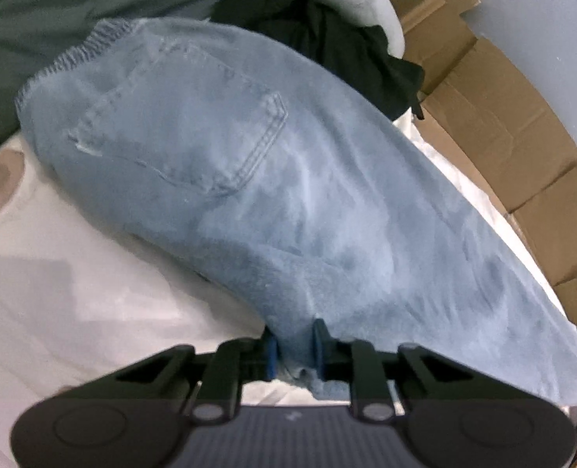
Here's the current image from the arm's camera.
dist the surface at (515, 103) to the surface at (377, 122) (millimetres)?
Close to 394 mm.

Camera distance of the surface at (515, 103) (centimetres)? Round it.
I'd say 39 cm.

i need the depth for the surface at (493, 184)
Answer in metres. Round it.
I'd estimate 0.50 m.

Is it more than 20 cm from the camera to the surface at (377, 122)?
Yes

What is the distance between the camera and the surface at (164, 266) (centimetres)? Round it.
I'd say 19 cm.

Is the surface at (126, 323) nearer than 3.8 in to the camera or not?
No

